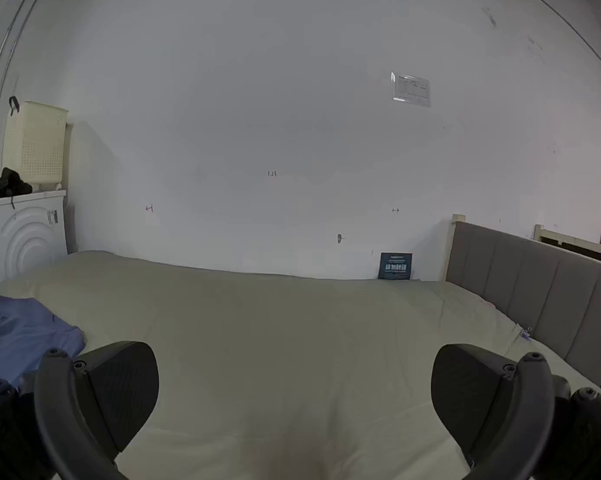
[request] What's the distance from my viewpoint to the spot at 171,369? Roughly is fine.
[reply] 44 centimeters
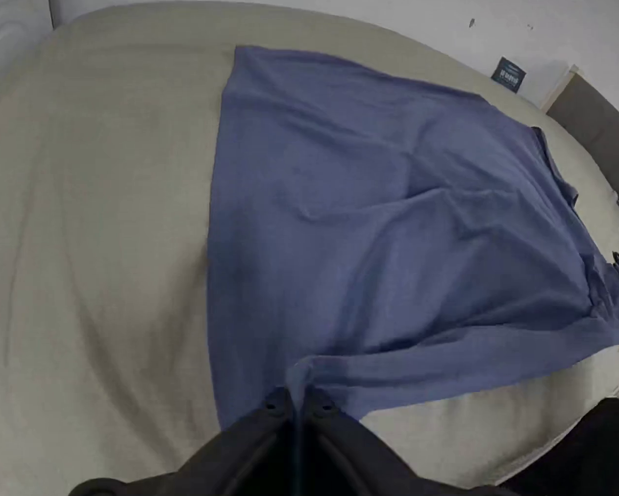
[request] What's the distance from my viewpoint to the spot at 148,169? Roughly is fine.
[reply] 18 centimeters
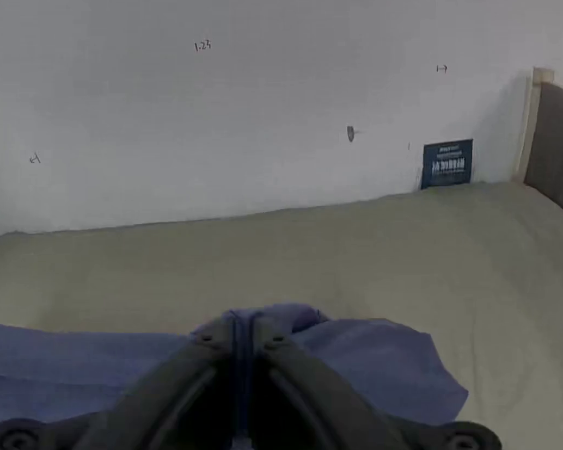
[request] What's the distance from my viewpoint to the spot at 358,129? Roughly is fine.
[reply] 78 centimeters
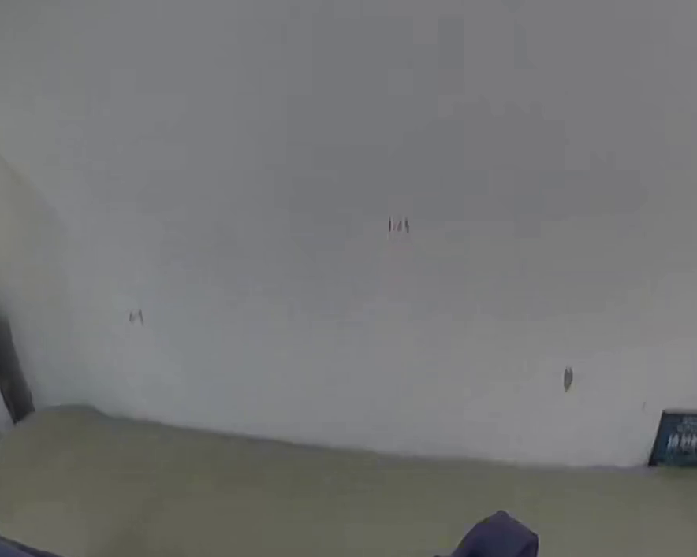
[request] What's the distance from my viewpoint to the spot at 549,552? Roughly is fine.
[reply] 55 centimeters
